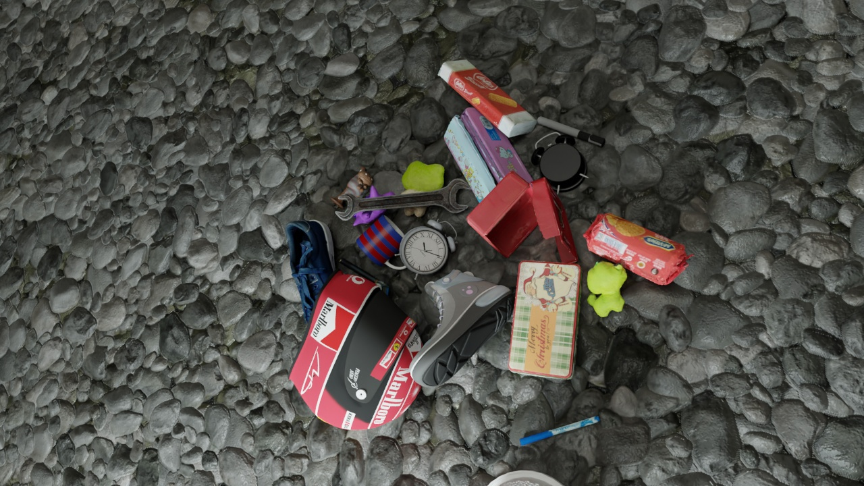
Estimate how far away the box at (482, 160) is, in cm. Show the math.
Opposite edges: (451, 118), (532, 181)
True size ≈ 20.2 cm
Size in the image = √((532 − 451)² + (181 − 118)²) = 103 px
Focal length ≈ 620 px
Distance from the camera = focal length × true size / size in the image = 620 × 20.2 / 103 = 121.6 cm
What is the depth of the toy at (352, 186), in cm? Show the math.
Opposite edges: (369, 174), (337, 207)
True size ≈ 9.9 cm
Size in the image = √((369 − 337)² + (207 − 174)²) = 46 px
Distance from the camera = focal length × true size / size in the image = 620 × 9.9 / 46 = 133.4 cm
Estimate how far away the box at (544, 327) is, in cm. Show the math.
Opposite edges: (550, 262), (540, 377)
True size ≈ 20.6 cm
Size in the image = √((550 − 540)² + (377 − 262)²) = 115 px
Distance from the camera = focal length × true size / size in the image = 620 × 20.6 / 115 = 111.1 cm
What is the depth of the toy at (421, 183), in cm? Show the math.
Opposite edges: (419, 160), (419, 217)
True size ≈ 11.6 cm
Size in the image = 217 − 160 = 57 px
Distance from the camera = focal length × true size / size in the image = 620 × 11.6 / 57 = 126.2 cm
